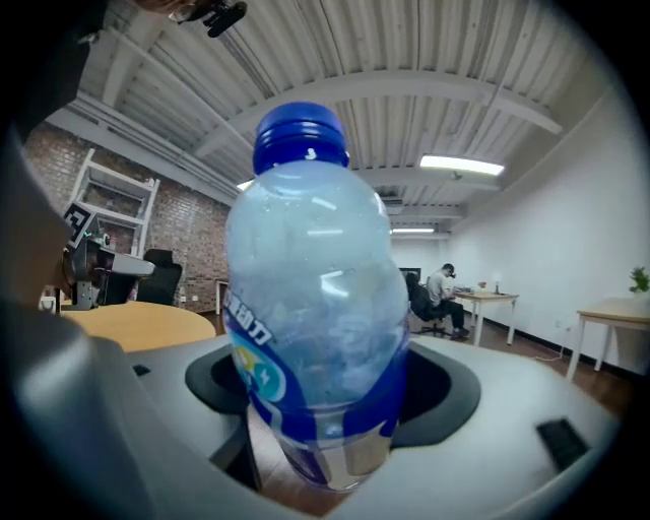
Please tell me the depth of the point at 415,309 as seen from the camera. about 198.0 cm
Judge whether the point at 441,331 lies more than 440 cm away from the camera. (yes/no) no
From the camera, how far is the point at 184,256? about 208.6 cm
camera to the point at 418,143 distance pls about 175.9 cm
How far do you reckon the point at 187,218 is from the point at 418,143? about 395.4 cm
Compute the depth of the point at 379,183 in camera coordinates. about 250.3 cm
